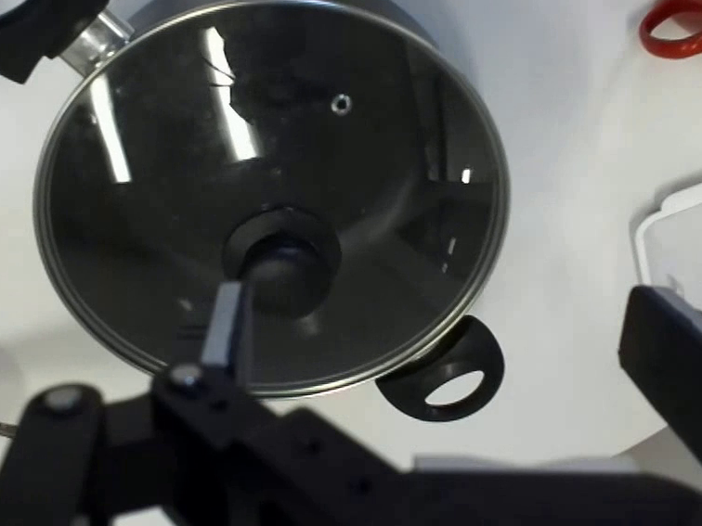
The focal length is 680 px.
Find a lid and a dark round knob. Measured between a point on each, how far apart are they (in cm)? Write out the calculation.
Lid: pixel (274, 156), depth: about 33.4 cm
Dark round knob: pixel (287, 269), depth: about 31.5 cm
Gap in the image plane: about 5.5 cm
Depth gap = 33.4 - 31.5 = 1.9 cm
Straight-line distance = sqrt(gap in the image plane^2 + depth gap^2) = sqrt(5.5^2 + 1.9^2) = 5.8 cm
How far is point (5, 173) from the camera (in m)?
0.438
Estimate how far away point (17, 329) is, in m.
0.505
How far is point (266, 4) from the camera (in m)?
0.295
